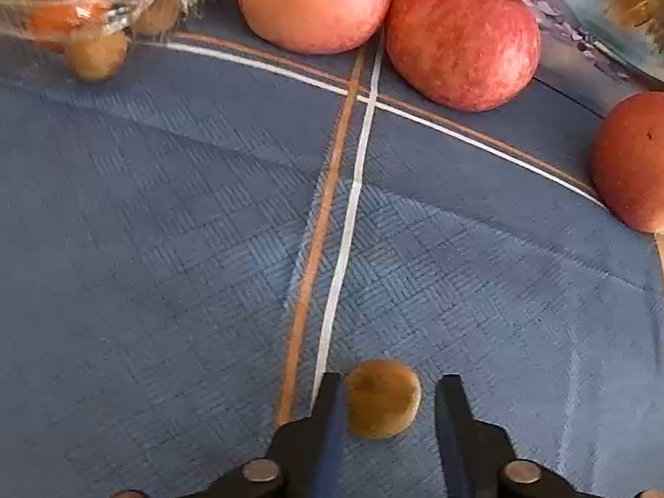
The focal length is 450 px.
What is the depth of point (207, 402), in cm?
12.0
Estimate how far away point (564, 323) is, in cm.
18.1
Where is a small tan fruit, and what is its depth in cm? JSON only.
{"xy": [384, 394], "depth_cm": 12.7}
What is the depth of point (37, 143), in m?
0.124
